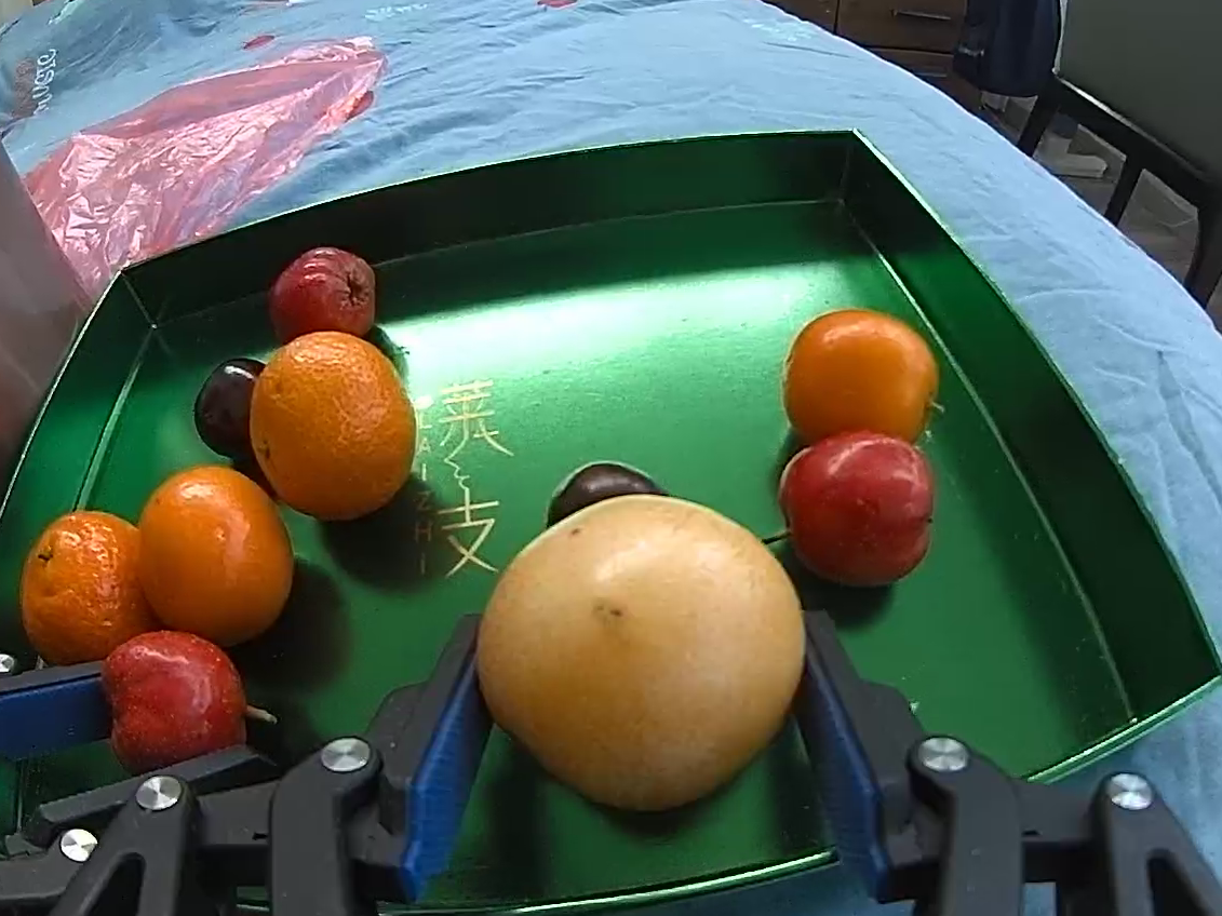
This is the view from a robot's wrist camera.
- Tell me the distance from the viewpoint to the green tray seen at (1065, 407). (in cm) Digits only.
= 14.0
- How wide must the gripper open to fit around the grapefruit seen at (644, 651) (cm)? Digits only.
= 4.9
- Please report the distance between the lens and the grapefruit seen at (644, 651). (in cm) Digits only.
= 8.6
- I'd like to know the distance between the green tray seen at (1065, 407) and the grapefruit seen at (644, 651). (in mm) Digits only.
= 123
